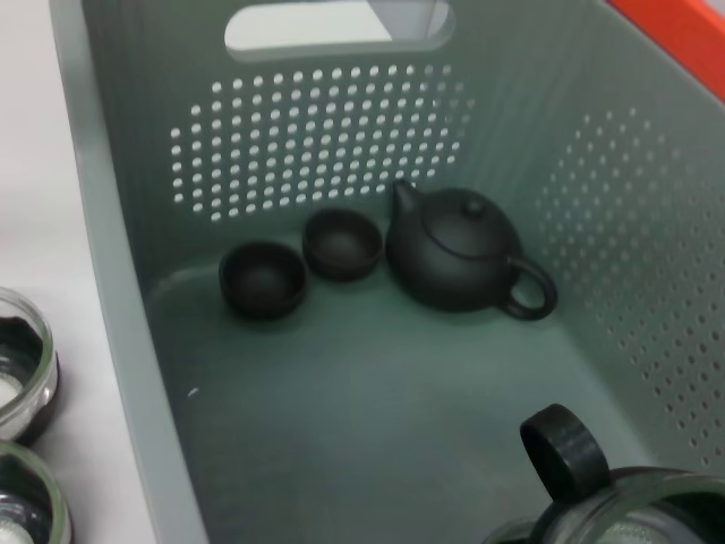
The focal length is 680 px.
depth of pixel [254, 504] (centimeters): 32.8
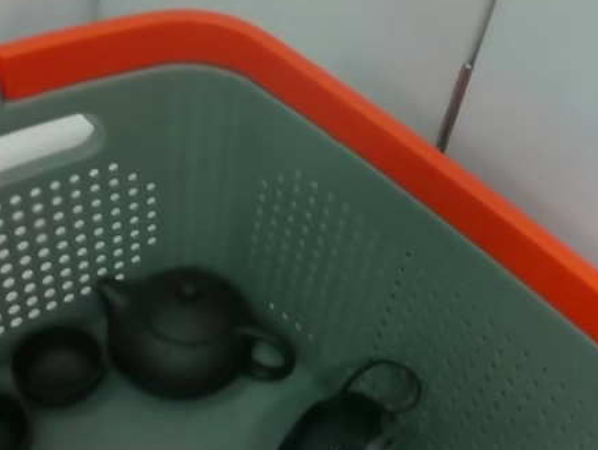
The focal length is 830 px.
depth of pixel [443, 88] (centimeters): 43.5
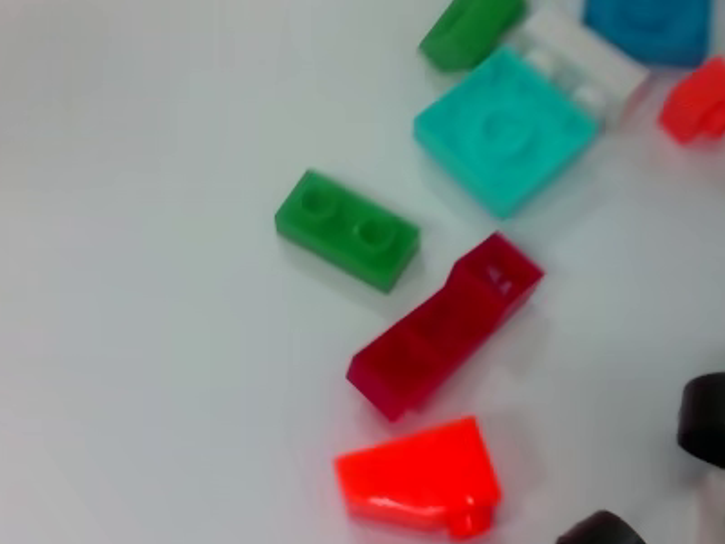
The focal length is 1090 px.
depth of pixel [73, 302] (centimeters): 25.2
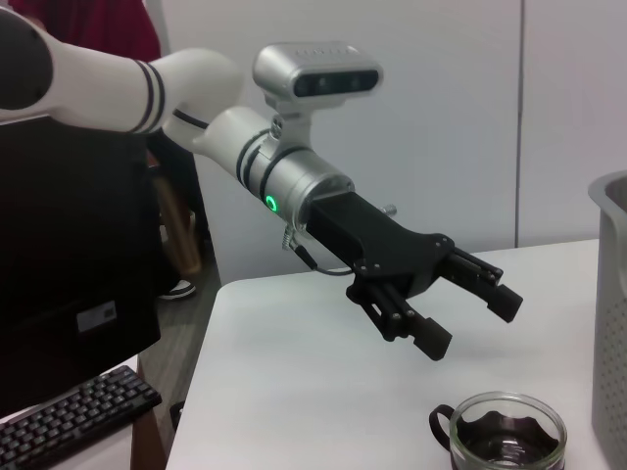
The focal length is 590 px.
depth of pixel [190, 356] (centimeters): 191.6
